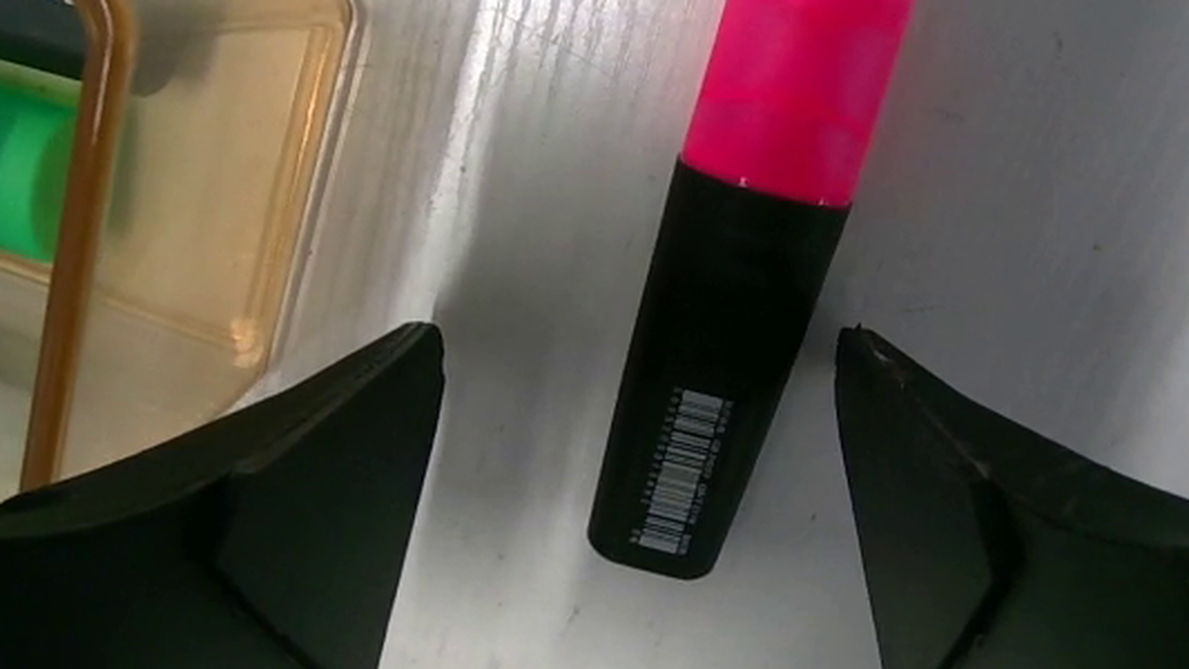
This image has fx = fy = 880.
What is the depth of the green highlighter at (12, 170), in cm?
14.0
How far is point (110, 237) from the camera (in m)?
0.15
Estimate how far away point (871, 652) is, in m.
0.17
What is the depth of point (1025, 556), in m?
0.07
